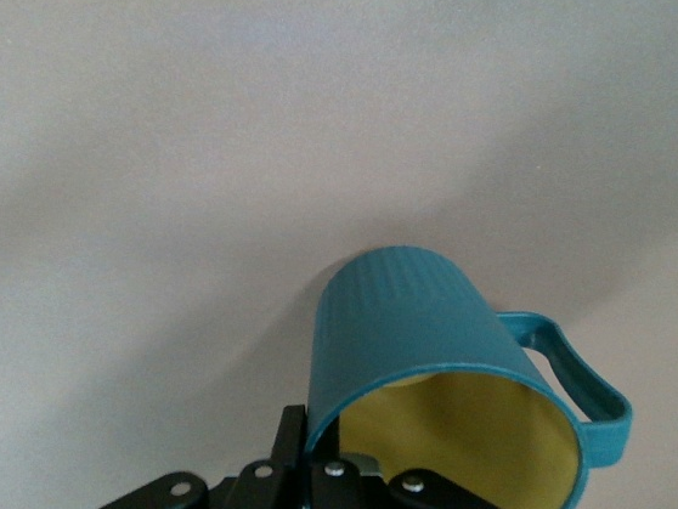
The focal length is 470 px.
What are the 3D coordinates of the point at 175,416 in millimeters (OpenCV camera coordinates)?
(-92, 91, 262)

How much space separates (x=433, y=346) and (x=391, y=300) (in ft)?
0.113

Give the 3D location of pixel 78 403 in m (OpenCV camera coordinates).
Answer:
(-0.145, 0.083, 0.260)

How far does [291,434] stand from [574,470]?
8.3 cm

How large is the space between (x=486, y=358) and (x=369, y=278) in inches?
2.76

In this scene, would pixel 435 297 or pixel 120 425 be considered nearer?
pixel 435 297

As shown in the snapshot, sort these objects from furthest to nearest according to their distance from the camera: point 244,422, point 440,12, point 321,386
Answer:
point 244,422 → point 440,12 → point 321,386

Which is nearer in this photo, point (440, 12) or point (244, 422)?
point (440, 12)

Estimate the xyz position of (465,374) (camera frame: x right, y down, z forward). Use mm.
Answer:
(58, 55, 215)

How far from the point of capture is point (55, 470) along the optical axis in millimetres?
275

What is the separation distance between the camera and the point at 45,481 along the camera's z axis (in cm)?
27.6

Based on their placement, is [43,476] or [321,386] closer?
[321,386]

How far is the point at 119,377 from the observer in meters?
0.254

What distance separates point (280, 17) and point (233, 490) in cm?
17.1

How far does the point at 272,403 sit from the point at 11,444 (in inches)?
6.02

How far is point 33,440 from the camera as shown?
10.52 inches

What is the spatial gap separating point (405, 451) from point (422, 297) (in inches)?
2.78

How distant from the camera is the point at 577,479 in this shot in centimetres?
13.3

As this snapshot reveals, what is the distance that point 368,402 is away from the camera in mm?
213

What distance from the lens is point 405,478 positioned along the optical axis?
0.362 feet

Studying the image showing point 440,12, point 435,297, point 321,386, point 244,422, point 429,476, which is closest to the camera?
point 429,476

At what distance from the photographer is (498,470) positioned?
0.163 metres

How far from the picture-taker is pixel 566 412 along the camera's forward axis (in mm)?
130
